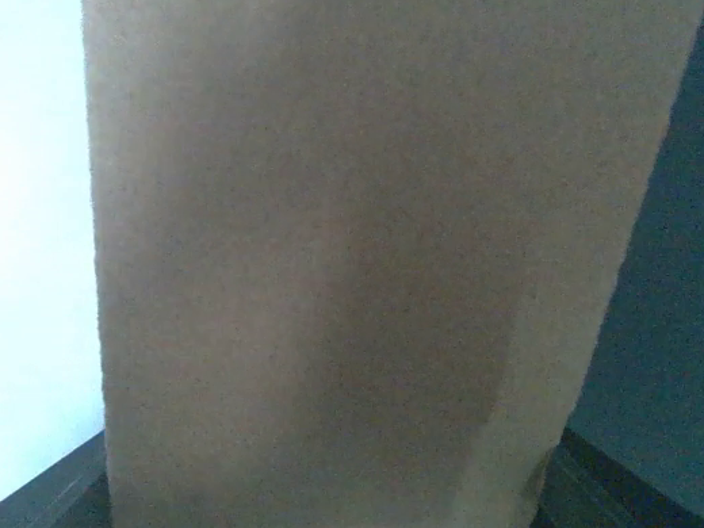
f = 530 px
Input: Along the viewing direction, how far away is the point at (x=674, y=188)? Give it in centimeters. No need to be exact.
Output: 32 centimetres
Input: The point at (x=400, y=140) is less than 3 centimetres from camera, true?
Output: No
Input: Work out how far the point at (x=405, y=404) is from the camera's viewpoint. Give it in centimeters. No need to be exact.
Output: 7 centimetres
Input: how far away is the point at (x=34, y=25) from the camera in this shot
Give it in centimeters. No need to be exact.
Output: 48 centimetres
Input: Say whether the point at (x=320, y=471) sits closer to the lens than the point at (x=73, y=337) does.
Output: Yes
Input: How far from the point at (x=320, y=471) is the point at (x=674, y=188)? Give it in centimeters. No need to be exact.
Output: 33 centimetres
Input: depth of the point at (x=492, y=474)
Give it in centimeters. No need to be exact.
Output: 8 centimetres
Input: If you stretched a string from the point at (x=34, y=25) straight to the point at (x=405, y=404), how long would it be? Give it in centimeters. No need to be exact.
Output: 57 centimetres
